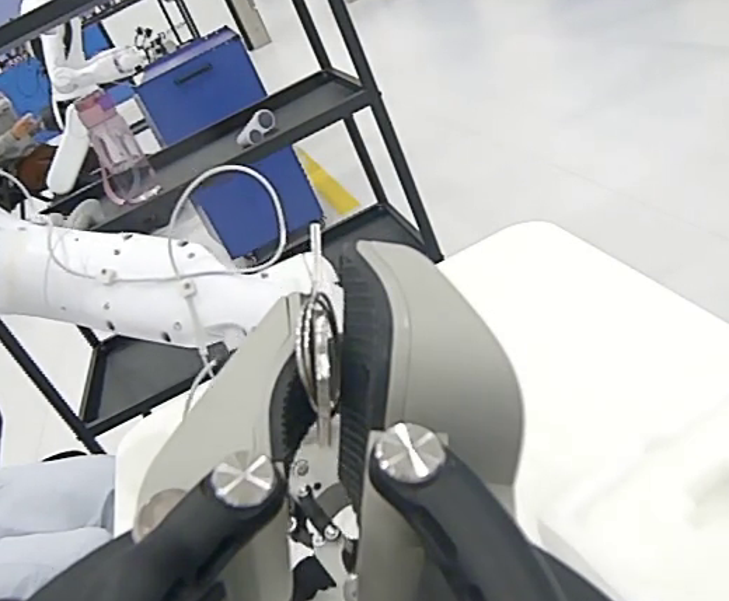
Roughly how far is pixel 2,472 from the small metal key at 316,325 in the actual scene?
39.4 in
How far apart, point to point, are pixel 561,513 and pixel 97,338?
53.0 in
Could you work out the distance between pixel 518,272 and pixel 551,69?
110.3 in
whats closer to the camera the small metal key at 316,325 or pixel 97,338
the small metal key at 316,325
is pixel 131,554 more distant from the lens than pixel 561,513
no
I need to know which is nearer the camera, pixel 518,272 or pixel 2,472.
pixel 518,272
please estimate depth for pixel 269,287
20.6 in
